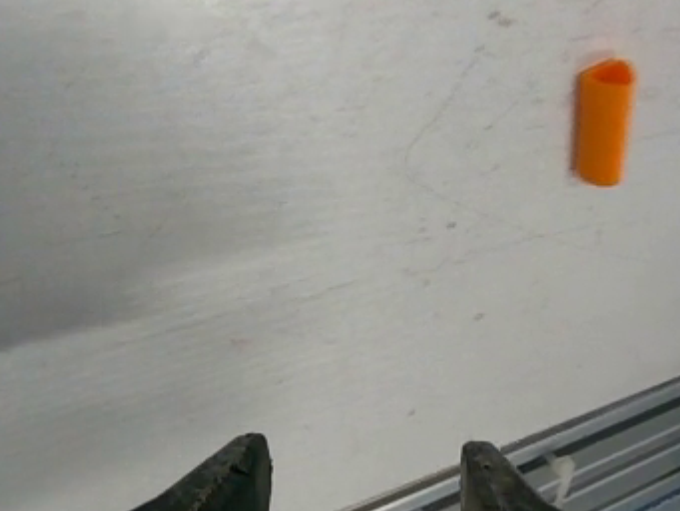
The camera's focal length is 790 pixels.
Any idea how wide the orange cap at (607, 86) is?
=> 13 millimetres
